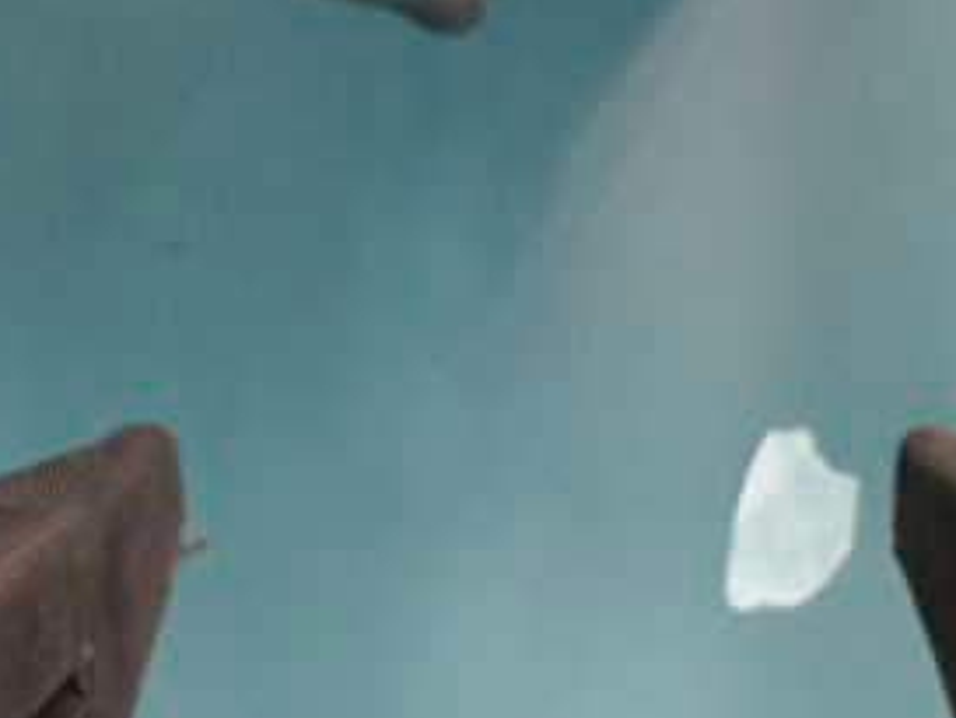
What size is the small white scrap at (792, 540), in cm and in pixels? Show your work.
Physical size ≈ 1.8 cm
Edges: (783, 607), (808, 433)
Size in the image = √((808 − 783)² + (607 − 433)²) = 176 px
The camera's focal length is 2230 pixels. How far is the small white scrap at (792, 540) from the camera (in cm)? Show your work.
Depth = focal length × physical size / size in the image = 2230 × 1.8 / 176 = 22.8 cm
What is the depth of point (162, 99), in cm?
23.0
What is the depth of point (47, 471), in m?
0.149
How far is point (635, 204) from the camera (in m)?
0.230
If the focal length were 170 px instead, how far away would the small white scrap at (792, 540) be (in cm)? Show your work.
Depth = focal length × physical size / size in the image = 170 × 1.8 / 176 = 1.7 cm
